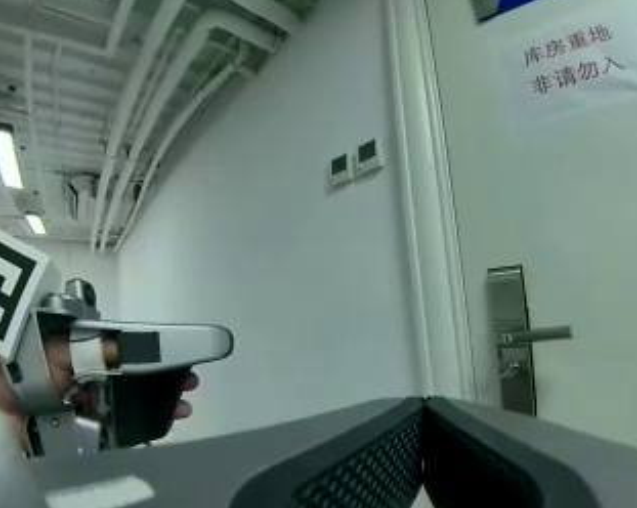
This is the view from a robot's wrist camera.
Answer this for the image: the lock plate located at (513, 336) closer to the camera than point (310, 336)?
Yes
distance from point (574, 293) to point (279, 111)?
1161 mm
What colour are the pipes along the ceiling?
White
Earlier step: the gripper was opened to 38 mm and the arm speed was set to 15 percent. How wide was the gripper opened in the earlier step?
38 mm
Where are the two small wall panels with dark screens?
They are side by side on the wall, to the left of the door frame.
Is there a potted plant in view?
No, there isn't.
